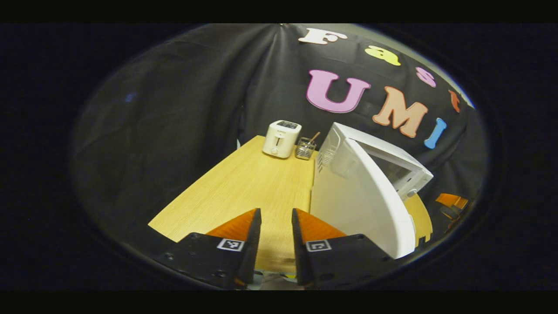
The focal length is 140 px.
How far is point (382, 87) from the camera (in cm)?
49.5
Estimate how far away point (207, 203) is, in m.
0.30
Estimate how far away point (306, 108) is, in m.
0.69
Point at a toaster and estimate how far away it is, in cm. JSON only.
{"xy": [281, 138], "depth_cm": 55.8}
